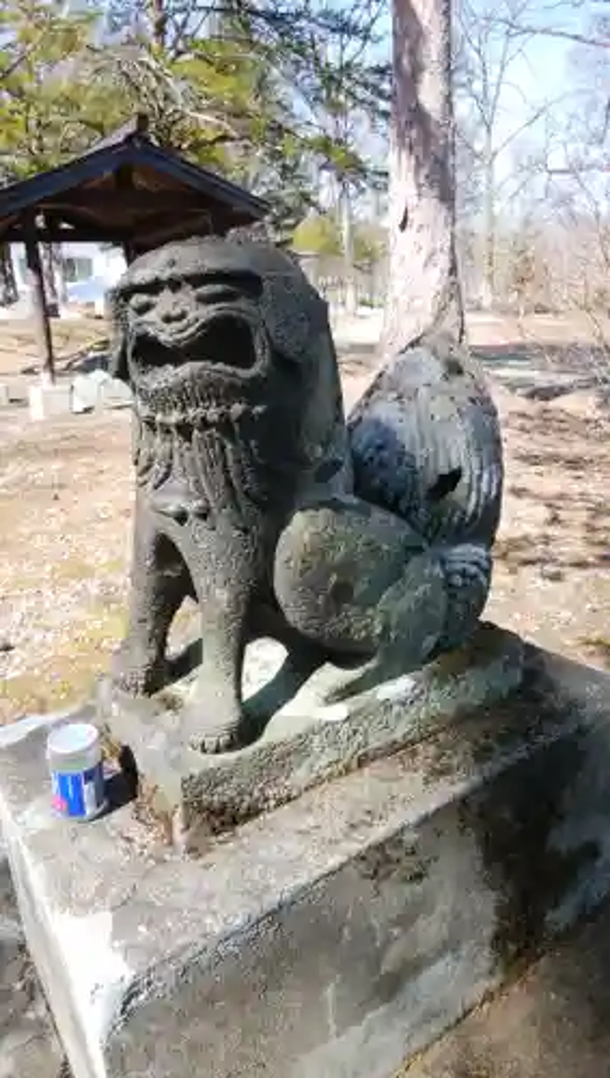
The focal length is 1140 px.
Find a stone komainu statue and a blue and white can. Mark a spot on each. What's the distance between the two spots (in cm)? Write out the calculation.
Stone komainu statue: at (294, 479), depth: about 122.7 cm
Blue and white can: at (76, 770), depth: about 125.3 cm
Gap in the image plane: about 39.9 cm
Depth gap = 125.3 - 122.7 = 2.6 cm
Distance = sqrt(gap in the image plane^2 + depth gap^2) = sqrt(39.9^2 + 2.6^2) = 40.0 cm
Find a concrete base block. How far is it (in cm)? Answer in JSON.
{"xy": [300, 729], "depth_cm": 126.6}
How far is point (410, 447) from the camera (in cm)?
138.4
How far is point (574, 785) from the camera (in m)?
1.46
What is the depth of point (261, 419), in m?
1.16
